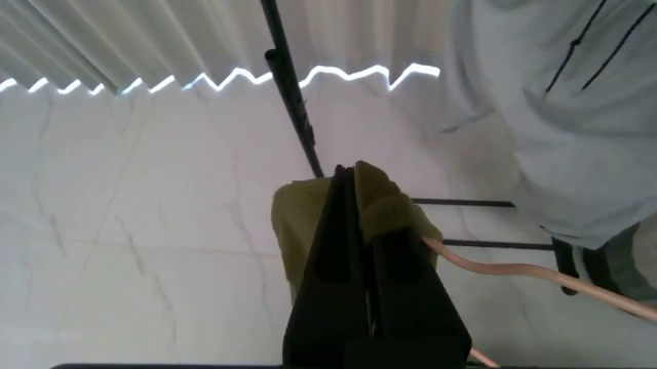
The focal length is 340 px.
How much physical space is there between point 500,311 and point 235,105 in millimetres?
1287

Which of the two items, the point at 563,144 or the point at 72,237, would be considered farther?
the point at 72,237

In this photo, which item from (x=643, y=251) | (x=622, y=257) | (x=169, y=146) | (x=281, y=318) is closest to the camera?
(x=643, y=251)

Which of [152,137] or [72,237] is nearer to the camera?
[72,237]

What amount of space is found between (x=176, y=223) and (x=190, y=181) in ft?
0.59

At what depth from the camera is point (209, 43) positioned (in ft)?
4.54

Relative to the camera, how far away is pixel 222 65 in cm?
149.3

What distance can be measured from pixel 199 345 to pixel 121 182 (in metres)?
0.76

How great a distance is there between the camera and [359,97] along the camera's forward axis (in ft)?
4.65

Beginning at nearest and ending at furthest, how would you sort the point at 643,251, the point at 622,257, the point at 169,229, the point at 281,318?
the point at 643,251 → the point at 622,257 → the point at 281,318 → the point at 169,229

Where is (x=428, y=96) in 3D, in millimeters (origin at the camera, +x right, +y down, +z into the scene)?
(415, -370, 1369)

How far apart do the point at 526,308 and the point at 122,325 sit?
4.255 ft

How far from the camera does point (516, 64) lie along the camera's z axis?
0.56 m

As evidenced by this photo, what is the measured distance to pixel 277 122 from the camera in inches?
56.03

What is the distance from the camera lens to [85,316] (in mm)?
1143

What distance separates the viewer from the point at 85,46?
1378 mm

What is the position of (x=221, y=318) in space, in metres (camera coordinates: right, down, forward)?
(-0.348, 0.432, 1.091)

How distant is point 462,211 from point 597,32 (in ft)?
2.61

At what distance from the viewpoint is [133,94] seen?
1.60 m

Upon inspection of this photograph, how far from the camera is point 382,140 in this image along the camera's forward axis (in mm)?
1319

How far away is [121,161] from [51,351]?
73.6 cm

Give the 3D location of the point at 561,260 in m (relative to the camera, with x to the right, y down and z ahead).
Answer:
(0.722, 0.230, 1.027)

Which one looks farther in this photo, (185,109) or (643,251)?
(185,109)
